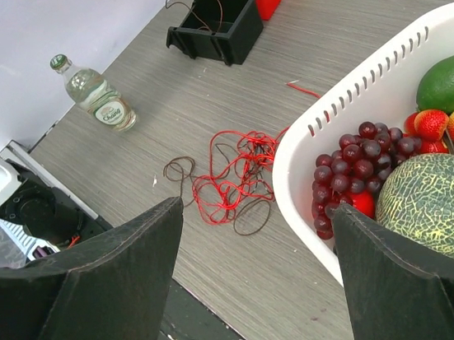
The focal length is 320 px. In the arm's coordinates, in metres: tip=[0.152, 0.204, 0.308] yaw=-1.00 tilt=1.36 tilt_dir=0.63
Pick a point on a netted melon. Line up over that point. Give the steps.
Netted melon: at (439, 201)
Spot straight below the gripper: (328, 289)
Gap right in the picture ≈ 0.120 m
Gap up in the picture ≈ 0.058 m
Picture right, in the arm's axes = (cos(yaw), sin(yaw)) = (cos(-1.00), sin(-1.00)) = (0.540, -0.841)
Picture up, in the arm's axes = (-sin(yaw), cos(yaw)) = (0.841, 0.540)
Move = gap right * picture right + gap up * picture up = 0.120 * (0.540, -0.841) + 0.058 * (0.841, 0.540) = (0.114, -0.070) m
Target = tip + move = (0.152, 0.204) + (0.114, -0.070) = (0.266, 0.134) m
Length of the move = sqrt(0.114^2 + (-0.070)^2) = 0.134 m
Lined up before the move (within 0.02 m)? 0.134 >= 0.02, so no
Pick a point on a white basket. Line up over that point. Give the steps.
White basket: at (377, 92)
Spot straight below the gripper: (328, 289)
Gap right in the picture ≈ 0.088 m
Gap up in the picture ≈ 0.204 m
Picture right, in the arm's axes = (cos(yaw), sin(yaw)) = (cos(-1.00), sin(-1.00)) = (0.540, -0.841)
Picture up, in the arm's axes = (-sin(yaw), cos(yaw)) = (0.841, 0.540)
Move = gap right * picture right + gap up * picture up = 0.088 * (0.540, -0.841) + 0.204 * (0.841, 0.540) = (0.219, 0.036) m
Target = tip + move = (0.152, 0.204) + (0.219, 0.036) = (0.371, 0.240) m
Length of the move = sqrt(0.219^2 + 0.036^2) = 0.222 m
Lined up before the move (within 0.02 m)? 0.222 >= 0.02, so no
